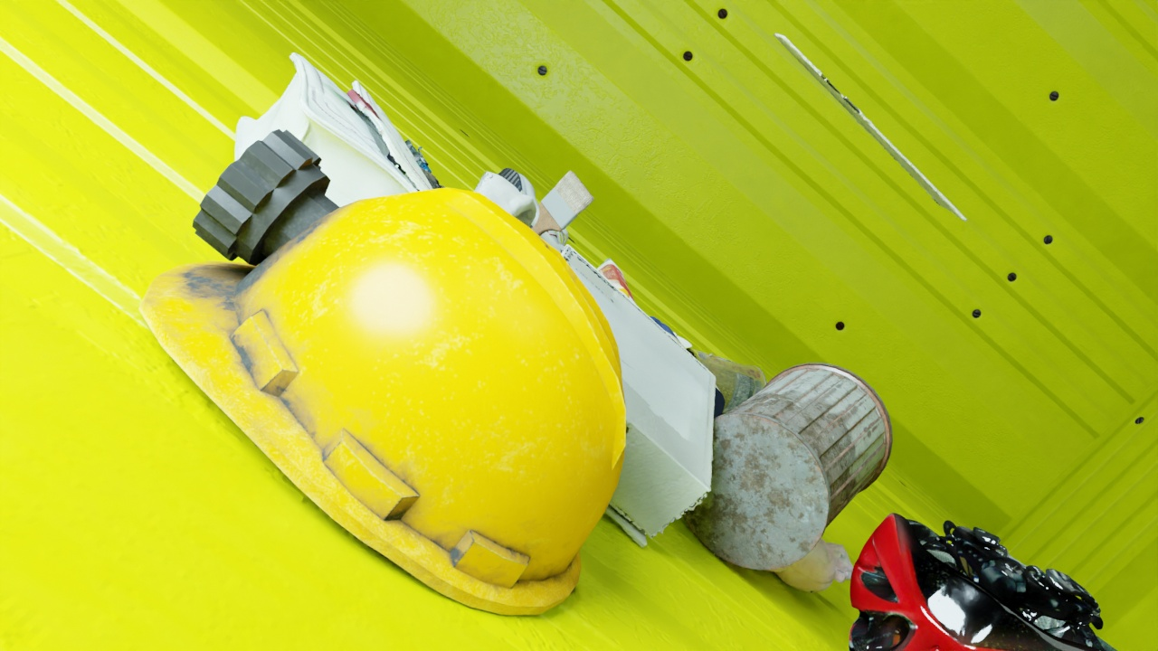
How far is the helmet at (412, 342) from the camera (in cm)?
41.3
